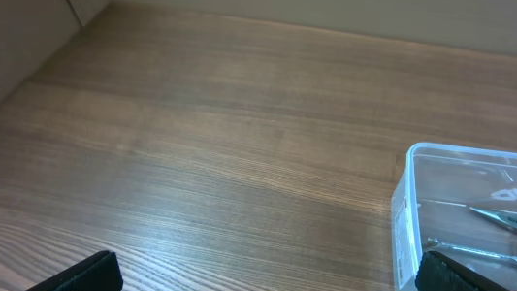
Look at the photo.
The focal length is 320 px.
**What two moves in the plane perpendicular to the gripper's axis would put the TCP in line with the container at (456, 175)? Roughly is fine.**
Right by 211 millimeters / down by 106 millimeters

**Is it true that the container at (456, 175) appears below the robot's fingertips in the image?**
No

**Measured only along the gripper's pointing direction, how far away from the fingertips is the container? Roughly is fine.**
241 millimeters

